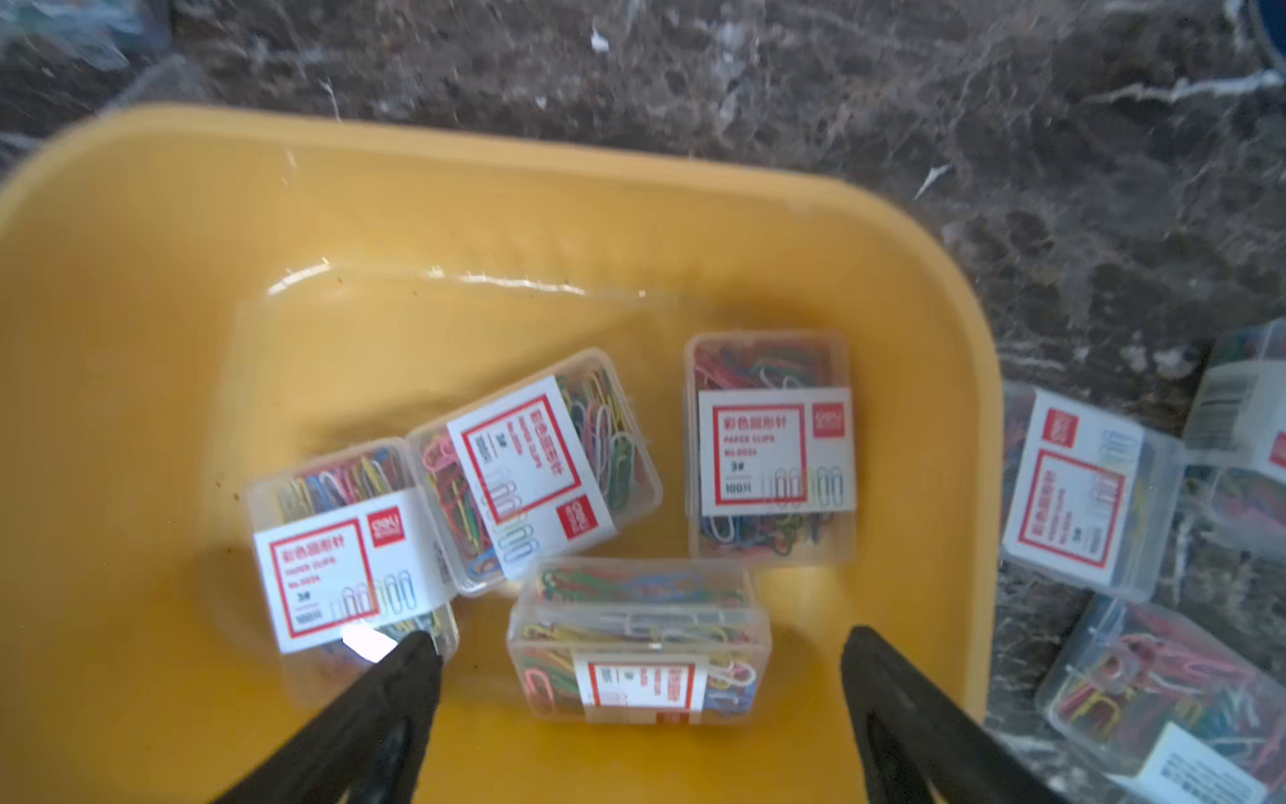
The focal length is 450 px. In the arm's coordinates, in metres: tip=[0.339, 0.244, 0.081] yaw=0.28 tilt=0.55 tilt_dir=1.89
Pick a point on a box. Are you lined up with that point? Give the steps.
Box: at (636, 640)
Spot straight below the gripper: (646, 609)
Offset right in the picture: about -0.003 m
Offset up in the picture: about -0.006 m
Picture right, in the arm's axes = (cos(yaw), sin(yaw)) = (cos(0.28), sin(0.28)) = (0.961, 0.276)
Picture up, in the arm's axes = (-sin(yaw), cos(yaw)) = (-0.276, 0.961)
Move = offset right * picture right + offset up * picture up = -0.003 * (0.961, 0.276) + (-0.006) * (-0.276, 0.961) = (-0.001, -0.007) m
New position = tip + move = (0.339, 0.244) + (-0.001, -0.007) = (0.338, 0.237) m
Length of the move = sqrt((-0.001)^2 + (-0.007)^2) = 0.007 m
Lined up (within 0.02 m)? 0.007 < 0.02, so yes
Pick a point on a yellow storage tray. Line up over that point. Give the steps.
Yellow storage tray: at (274, 286)
Spot straight below the gripper: (646, 609)
Offset right in the picture: about -0.137 m
Offset up in the picture: about 0.094 m
Picture right, in the arm's axes = (cos(yaw), sin(yaw)) = (cos(0.28), sin(0.28)) = (0.961, 0.276)
Picture up, in the arm's axes = (-sin(yaw), cos(yaw)) = (-0.276, 0.961)
Move = offset right * picture right + offset up * picture up = -0.137 * (0.961, 0.276) + 0.094 * (-0.276, 0.961) = (-0.158, 0.053) m
New position = tip + move = (0.339, 0.244) + (-0.158, 0.053) = (0.181, 0.297) m
Length of the move = sqrt((-0.158)^2 + 0.053^2) = 0.167 m
Lined up to begin with (within 0.02 m)? 0.167 >= 0.02, so no
